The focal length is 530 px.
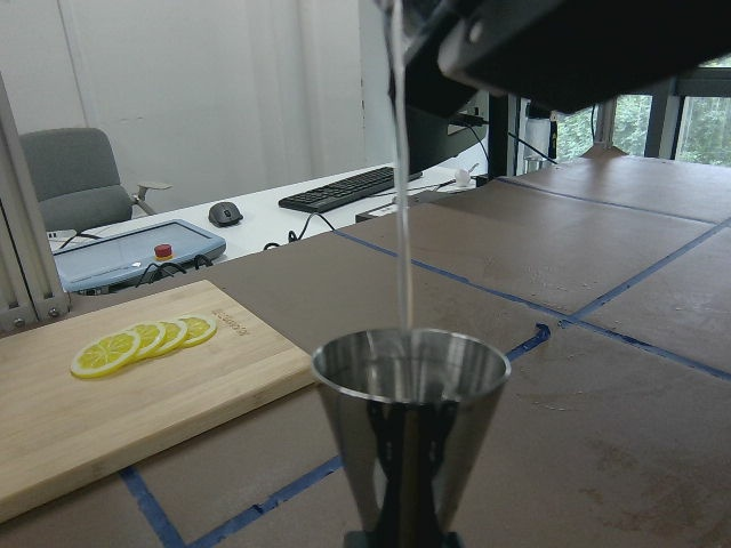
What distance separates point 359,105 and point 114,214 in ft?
3.69

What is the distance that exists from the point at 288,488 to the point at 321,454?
0.04 m

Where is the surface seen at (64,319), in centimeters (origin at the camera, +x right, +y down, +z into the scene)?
(-31.4, 4.4, 55.3)

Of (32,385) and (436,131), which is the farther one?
(436,131)

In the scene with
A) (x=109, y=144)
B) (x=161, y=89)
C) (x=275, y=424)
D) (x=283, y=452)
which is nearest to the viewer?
(x=283, y=452)

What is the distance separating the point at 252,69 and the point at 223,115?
28.6 centimetres

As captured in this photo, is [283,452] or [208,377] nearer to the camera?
[283,452]

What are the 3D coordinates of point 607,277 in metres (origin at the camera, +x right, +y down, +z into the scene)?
(0.276, 0.001, 0.608)

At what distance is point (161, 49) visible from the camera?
7.757 ft

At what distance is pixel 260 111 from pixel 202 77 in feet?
1.14

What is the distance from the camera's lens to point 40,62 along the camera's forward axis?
208.7 cm

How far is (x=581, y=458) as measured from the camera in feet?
1.14

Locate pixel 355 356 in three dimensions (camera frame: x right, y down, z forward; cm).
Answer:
(-0.3, 2.5, 16.7)

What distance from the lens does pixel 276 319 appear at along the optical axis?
0.55 metres

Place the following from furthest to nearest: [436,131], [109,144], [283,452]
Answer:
[109,144]
[436,131]
[283,452]

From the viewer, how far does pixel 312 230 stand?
1.15 metres

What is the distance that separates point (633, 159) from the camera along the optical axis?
1188 mm

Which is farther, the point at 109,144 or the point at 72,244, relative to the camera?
the point at 109,144

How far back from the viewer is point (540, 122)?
4.107 feet

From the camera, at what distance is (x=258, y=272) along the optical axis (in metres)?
0.67

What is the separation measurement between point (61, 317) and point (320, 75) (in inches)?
82.71

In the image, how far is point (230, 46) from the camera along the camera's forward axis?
2.56 meters

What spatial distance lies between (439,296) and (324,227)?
2.011 feet
